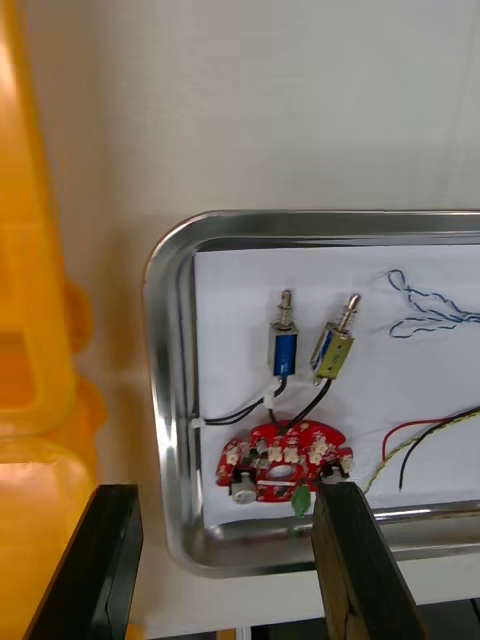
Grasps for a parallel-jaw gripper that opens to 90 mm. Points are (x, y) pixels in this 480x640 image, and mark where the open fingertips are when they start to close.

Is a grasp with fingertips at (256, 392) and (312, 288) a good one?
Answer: Yes

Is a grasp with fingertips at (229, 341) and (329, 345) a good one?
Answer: No

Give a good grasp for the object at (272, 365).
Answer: [[255, 342], [304, 340]]

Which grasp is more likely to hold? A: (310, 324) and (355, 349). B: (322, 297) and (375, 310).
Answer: A

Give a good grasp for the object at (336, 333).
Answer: [[309, 322], [359, 347]]

